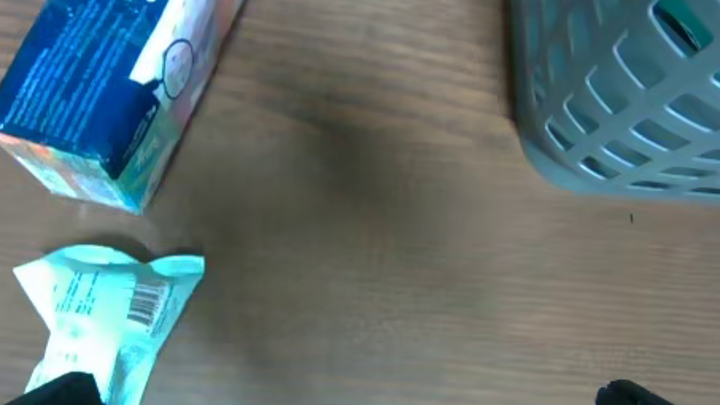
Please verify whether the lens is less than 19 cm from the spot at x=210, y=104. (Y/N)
N

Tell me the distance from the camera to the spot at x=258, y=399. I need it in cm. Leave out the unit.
24.7

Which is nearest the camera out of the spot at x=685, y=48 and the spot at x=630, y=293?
spot at x=685, y=48

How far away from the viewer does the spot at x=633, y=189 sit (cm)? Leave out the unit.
29.0

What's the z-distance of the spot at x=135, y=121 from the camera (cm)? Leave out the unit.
21.3

